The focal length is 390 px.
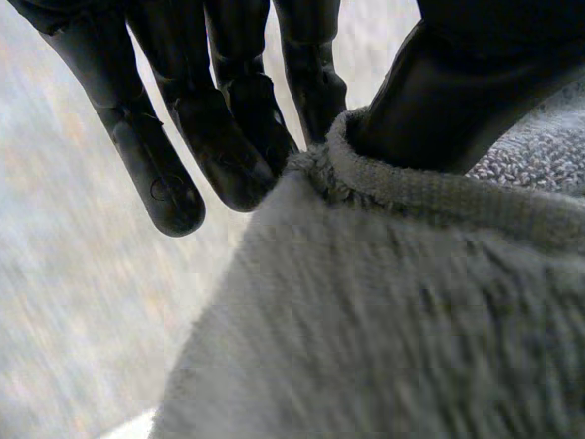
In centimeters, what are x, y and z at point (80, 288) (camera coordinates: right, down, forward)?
(-30.9, 10.0, 56.4)

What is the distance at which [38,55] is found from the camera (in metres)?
0.536

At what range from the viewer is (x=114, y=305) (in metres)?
0.579

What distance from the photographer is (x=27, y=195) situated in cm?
53.9

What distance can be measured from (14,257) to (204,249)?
26.0 centimetres

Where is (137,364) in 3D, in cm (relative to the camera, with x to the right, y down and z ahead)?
(-23.7, 22.3, 59.1)

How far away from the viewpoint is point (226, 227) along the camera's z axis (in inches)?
24.80

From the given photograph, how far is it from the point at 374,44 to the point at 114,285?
0.599 meters

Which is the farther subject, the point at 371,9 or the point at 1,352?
the point at 371,9

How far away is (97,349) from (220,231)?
0.253 metres

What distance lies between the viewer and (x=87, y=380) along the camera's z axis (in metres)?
0.569

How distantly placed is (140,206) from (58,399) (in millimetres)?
305

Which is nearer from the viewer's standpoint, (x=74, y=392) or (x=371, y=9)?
(x=74, y=392)

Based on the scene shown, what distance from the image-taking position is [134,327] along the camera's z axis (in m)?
0.589

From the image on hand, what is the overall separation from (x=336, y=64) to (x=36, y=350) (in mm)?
652

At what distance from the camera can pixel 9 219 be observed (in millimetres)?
533

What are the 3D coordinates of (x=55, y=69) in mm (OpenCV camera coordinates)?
(-331, -210, 544)

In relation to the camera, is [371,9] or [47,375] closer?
[47,375]

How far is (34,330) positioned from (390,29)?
0.763 metres

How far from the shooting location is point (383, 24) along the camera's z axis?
0.712 metres

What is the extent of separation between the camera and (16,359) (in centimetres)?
54.0
